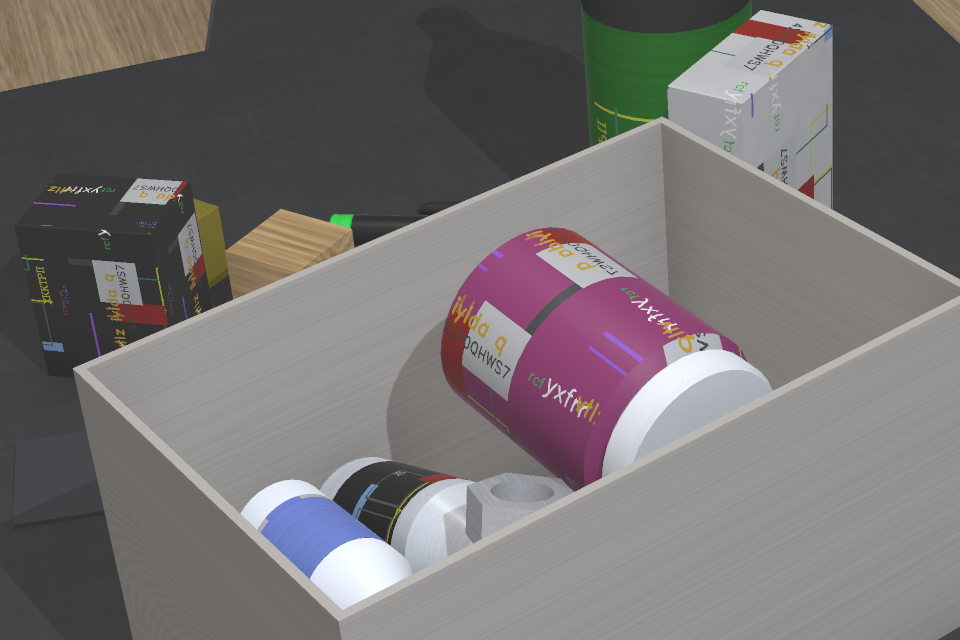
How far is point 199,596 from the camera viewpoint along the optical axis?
2.877 ft

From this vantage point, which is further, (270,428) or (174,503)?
(270,428)

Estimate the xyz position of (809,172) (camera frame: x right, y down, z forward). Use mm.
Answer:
(162, -73, 1117)

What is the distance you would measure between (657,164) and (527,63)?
17.26 inches

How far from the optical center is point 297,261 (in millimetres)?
1190

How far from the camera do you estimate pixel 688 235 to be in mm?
1046

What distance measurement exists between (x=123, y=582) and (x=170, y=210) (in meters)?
0.259

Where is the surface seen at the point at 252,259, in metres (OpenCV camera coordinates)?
(-0.120, -0.032, 1.196)

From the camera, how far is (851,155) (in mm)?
1330

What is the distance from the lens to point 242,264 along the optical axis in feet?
3.946

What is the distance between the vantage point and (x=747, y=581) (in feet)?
2.891

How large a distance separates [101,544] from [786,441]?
37.6 cm

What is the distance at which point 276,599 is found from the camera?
0.803 m

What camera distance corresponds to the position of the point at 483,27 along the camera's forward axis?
4.968 feet

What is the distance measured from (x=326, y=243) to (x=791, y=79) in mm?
272

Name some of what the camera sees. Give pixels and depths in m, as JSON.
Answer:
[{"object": "box", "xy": [110, 264], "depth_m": 1.152}]

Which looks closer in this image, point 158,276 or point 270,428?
point 270,428
